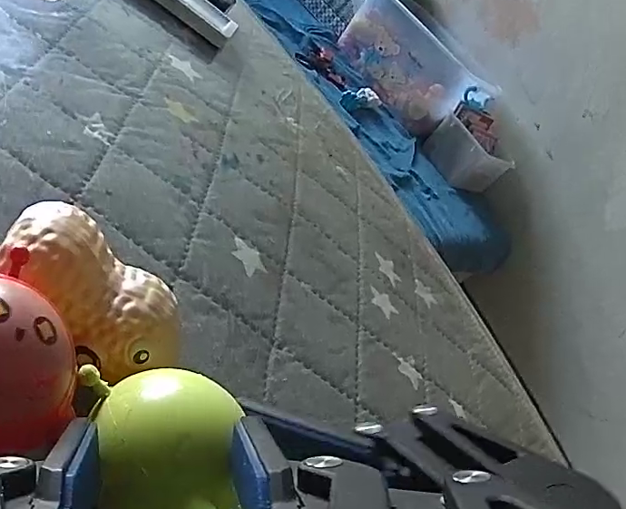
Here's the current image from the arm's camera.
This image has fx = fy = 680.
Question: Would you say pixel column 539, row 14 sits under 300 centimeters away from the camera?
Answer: yes

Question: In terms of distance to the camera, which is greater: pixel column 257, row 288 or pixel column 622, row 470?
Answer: pixel column 622, row 470

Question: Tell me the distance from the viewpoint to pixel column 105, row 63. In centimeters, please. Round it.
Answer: 35 centimeters

